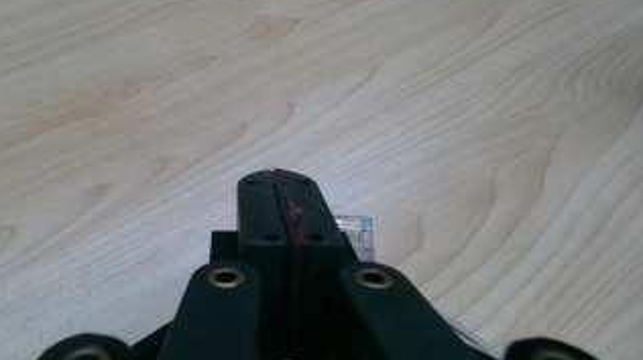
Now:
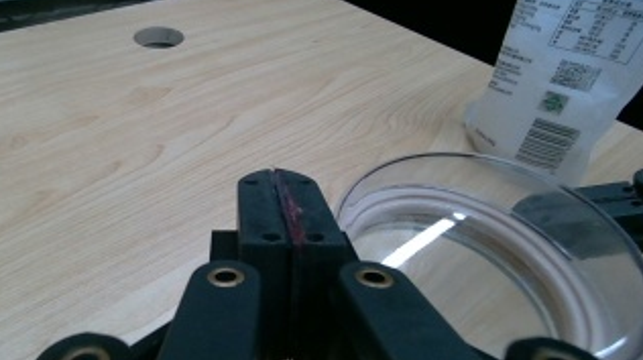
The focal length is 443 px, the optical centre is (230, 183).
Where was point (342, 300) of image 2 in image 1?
on the gripper
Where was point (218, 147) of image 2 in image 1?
[359, 110]
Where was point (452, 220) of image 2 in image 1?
out of view
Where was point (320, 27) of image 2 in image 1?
out of view
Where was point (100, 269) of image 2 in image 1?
hidden
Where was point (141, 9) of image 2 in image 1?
out of view
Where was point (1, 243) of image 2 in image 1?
[125, 222]
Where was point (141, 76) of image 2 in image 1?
out of view
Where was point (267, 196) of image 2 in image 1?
on the gripper
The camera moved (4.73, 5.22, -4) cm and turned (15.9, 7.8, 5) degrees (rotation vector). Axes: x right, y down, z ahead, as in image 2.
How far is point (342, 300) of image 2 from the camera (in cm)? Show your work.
Match in image 1: it moves with the camera, so can't triangulate
Depth ≈ 7.0 cm
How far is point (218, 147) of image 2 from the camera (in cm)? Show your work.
Match in image 1: (359, 110)
Lens distortion: small
Without the rotation = (359, 110) rotated by (-15.9, -7.8, -5) degrees = (293, 226)
Disparity in y = 226 - 147 = 79 px
Pixels from centre = 226 - 183 = 43 px
Depth = (focal length * move down - pixels from centre * move ahead) / disparity = (443 * 5.22 - 43 * (-4)) / 79 = (2312.46 - (-172)) / 79 = 2484.46 / 79 = 31.4 cm
